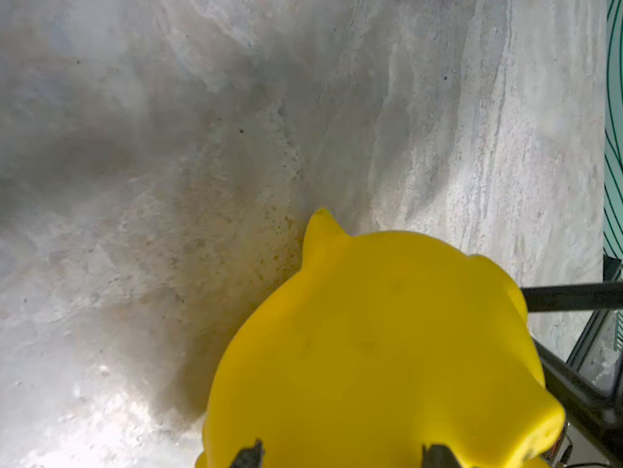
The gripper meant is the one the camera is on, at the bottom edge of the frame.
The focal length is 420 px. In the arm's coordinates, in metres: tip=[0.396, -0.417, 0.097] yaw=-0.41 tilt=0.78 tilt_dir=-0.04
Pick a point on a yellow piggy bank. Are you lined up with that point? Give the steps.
Yellow piggy bank: at (379, 360)
Going straight down, the gripper lands at: (289, 419)
Gap right in the image ≈ 0.021 m
Gap up in the image ≈ 0.011 m
Image right, in the arm's axes = (cos(yaw), sin(yaw)) = (cos(-0.41), sin(-0.41)) = (0.917, -0.399)
Image up, in the arm's axes = (-sin(yaw), cos(yaw)) = (0.399, 0.917)
Move = gap right × image right + gap up × image up = 0.021 × (0.917, -0.399) + 0.011 × (0.399, 0.917) = (0.024, 0.002) m
New position = tip + move = (0.396, -0.417) + (0.024, 0.002) = (0.420, -0.415) m
Length of the move = √(0.024² + 0.002²) = 0.024 m
Lined up (within 0.02 m)? 0.024 ≥ 0.02, so no
